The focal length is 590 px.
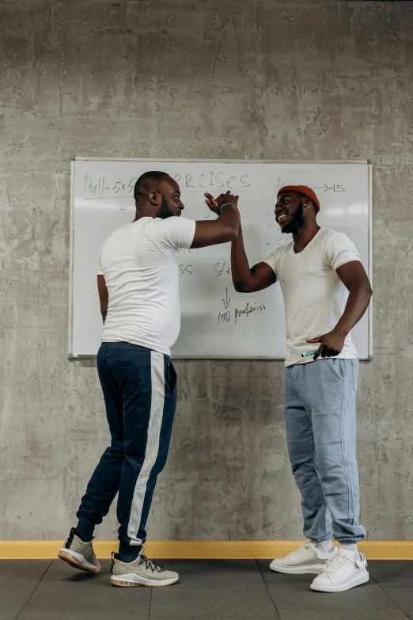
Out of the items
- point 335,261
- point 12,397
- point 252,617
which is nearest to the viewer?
point 252,617

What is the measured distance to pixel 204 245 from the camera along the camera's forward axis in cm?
221

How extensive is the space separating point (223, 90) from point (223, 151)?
0.30 meters

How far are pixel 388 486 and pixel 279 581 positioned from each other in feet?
2.43

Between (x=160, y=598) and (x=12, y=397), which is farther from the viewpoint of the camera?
(x=12, y=397)

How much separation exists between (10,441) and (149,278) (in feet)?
3.61

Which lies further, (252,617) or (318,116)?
(318,116)

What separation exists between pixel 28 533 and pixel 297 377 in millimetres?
1412

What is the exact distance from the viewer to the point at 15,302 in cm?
274

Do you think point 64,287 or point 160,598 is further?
point 64,287

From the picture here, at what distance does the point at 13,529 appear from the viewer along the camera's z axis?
8.70 feet

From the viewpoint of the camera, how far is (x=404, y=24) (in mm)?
2854

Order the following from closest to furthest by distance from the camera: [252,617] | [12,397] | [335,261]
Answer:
[252,617] → [335,261] → [12,397]

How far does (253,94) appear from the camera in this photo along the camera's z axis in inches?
111

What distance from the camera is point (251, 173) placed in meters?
2.77

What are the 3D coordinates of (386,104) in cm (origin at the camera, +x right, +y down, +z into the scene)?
(87, -99, 283)

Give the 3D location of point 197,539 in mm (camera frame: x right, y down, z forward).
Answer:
(-41, 1038, 2662)

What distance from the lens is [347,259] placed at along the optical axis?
2.27 metres

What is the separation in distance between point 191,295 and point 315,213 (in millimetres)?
681

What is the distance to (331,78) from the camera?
9.29ft

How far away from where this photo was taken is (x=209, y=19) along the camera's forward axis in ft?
9.31

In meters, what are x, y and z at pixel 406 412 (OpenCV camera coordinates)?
(0.93, 0.48, 2.74)

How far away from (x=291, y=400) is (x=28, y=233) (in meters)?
1.44
